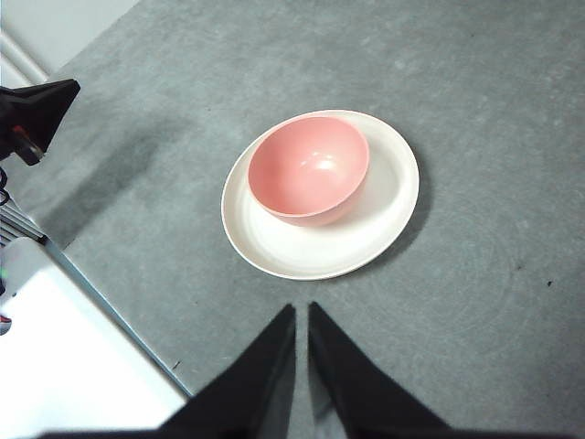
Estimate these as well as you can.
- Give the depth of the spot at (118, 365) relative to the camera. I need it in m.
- Its depth is about 0.399 m.
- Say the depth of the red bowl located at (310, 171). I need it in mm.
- Depth: 442 mm.
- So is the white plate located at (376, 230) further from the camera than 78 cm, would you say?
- No.
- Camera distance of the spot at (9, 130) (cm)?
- Approximately 42.1 cm.
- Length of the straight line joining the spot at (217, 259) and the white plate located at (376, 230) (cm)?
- Close to 16.7 cm.
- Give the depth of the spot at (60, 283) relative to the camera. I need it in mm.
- Maybe 469 mm.
